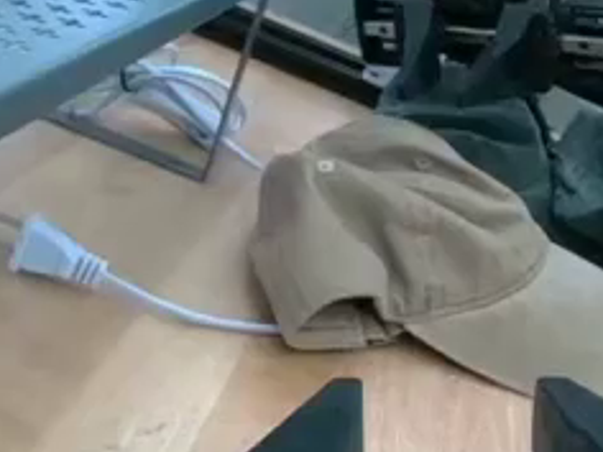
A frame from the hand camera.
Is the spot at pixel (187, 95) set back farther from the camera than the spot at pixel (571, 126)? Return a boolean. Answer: False
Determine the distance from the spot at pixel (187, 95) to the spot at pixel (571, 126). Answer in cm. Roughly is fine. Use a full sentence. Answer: From the spot at pixel (187, 95) to the spot at pixel (571, 126) it is 29 centimeters.
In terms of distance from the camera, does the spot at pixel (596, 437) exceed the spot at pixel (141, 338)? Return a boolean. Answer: False
